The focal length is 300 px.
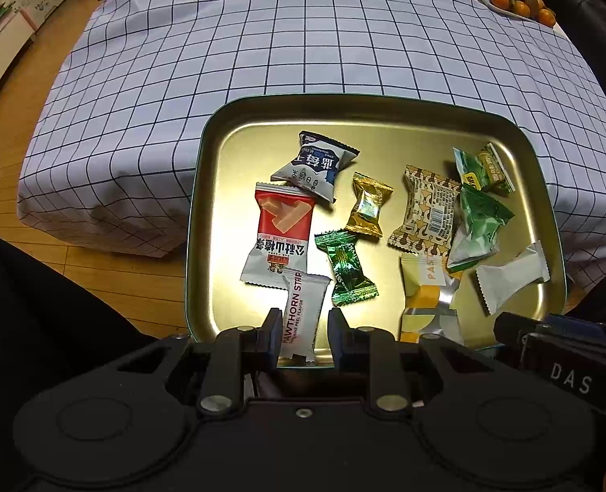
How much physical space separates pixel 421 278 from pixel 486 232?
0.221 feet

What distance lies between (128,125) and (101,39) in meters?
0.248

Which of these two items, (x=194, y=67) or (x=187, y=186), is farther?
(x=194, y=67)

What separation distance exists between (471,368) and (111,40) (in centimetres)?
58.5

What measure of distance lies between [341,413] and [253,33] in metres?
0.413

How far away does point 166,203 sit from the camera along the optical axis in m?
0.300

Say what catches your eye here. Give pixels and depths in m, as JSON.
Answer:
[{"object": "gold tray", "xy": [207, 224], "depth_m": 0.230}, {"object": "white hawthorn strip packet", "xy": [302, 312], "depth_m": 0.205}]

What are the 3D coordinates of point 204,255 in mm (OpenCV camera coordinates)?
(-77, 8, 223)

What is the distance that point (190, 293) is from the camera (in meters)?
0.198

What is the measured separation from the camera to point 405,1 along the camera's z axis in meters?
0.329

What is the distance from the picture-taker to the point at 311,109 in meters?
0.243

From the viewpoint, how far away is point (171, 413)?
5.1 cm

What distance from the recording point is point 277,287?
0.216m

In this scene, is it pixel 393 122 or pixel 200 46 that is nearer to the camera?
pixel 393 122

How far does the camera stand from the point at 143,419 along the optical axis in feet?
0.158

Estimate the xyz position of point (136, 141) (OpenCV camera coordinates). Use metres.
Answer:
(-0.181, -0.114, 0.273)

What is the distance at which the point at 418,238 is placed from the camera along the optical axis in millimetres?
221

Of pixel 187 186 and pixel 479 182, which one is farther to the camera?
pixel 187 186
